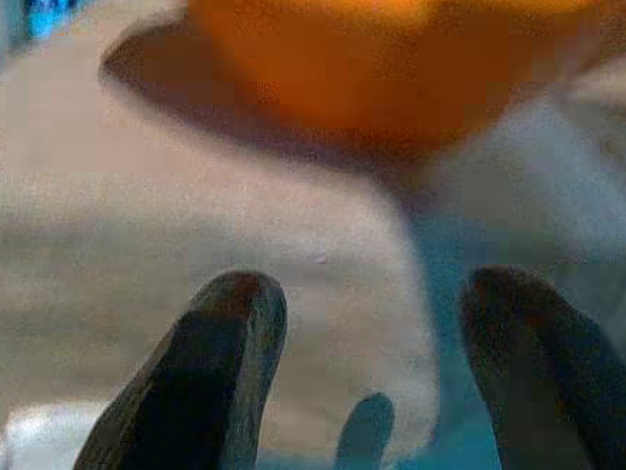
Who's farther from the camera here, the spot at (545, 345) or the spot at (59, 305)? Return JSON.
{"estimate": "spot at (59, 305)"}
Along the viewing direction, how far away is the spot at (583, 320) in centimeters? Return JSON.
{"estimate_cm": 7.7}
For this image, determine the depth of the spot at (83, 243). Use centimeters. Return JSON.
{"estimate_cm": 12.5}
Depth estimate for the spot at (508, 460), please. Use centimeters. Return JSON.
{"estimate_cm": 8.2}
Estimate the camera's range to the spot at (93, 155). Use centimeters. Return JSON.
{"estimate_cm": 14.0}
